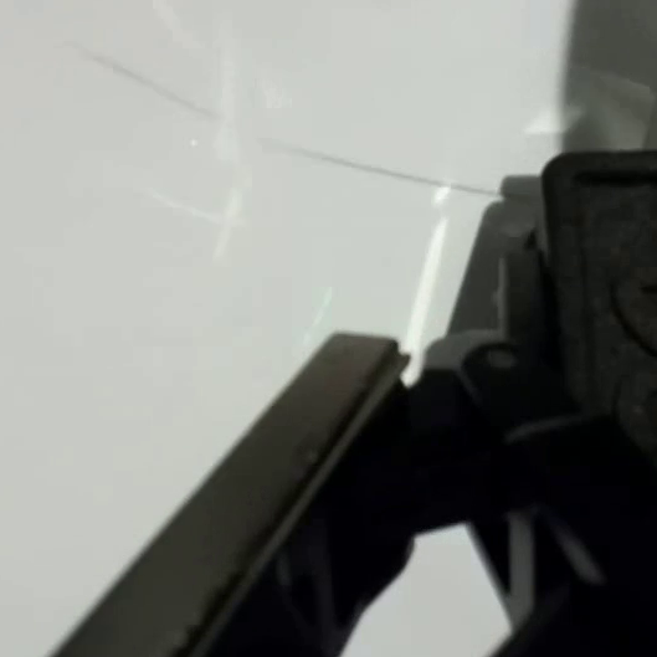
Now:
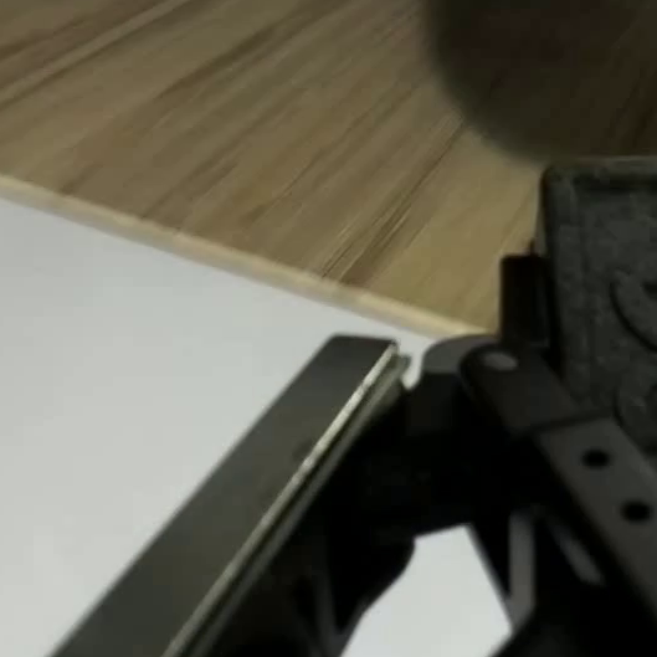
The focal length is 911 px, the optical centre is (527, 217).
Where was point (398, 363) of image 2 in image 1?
on the gripper
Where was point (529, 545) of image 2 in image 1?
on the gripper
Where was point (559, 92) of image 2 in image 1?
out of view
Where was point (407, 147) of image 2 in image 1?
out of view
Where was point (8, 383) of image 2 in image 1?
out of view
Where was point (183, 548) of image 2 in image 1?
on the gripper
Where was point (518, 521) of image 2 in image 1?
on the gripper
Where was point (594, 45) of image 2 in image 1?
out of view
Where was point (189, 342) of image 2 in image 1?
out of view
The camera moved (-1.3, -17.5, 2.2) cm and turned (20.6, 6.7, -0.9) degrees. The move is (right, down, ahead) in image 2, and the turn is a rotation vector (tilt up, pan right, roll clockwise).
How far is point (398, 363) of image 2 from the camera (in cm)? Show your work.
In image 1: it moves with the camera, so can't triangulate
Depth ≈ 12.1 cm
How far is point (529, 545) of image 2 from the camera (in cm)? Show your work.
In image 1: it moves with the camera, so can't triangulate
Depth ≈ 10.3 cm
